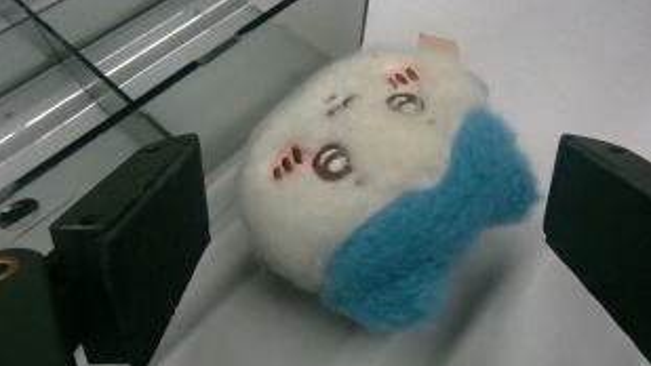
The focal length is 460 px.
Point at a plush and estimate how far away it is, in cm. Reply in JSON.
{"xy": [382, 181], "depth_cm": 8.9}
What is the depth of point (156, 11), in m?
0.144
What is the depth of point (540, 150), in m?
0.131
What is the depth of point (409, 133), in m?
0.092
